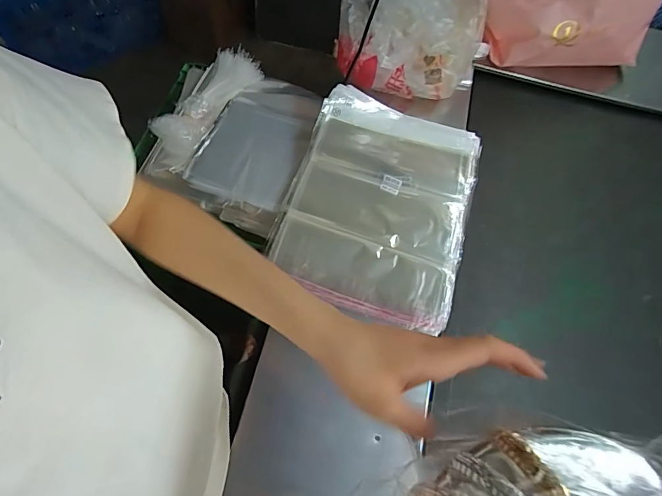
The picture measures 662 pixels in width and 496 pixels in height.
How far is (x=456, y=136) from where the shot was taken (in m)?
0.741

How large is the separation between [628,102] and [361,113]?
559mm

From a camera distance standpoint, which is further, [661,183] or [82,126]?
[661,183]

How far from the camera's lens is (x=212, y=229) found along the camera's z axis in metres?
0.350

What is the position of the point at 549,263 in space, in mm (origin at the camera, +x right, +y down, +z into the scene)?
(367, 22, 751)

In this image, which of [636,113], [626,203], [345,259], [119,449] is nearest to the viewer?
[119,449]

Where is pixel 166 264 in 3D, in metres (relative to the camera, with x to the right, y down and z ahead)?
(-0.151, 0.014, 0.365)

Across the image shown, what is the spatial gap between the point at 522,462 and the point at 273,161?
0.584m

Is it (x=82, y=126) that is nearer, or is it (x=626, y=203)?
(x=82, y=126)

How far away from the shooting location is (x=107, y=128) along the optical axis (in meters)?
0.300

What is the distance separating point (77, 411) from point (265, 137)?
59.7cm

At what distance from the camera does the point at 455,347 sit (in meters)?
0.298

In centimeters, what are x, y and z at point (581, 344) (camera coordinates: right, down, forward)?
(38.2, 14.5, 69.7)

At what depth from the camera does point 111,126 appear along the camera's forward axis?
12.02 inches

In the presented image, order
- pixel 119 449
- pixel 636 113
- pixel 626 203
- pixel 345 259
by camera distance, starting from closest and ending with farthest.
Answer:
pixel 119 449
pixel 345 259
pixel 626 203
pixel 636 113

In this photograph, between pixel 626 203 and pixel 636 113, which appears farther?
pixel 636 113

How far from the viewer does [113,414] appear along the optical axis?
26.9 centimetres

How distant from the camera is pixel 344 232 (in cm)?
66.3

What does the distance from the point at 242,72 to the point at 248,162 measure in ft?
0.749

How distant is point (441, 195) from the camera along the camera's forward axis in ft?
2.265

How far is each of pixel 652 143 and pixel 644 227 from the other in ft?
0.620

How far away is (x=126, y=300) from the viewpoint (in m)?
0.286

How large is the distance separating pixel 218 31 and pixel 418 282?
158.4cm
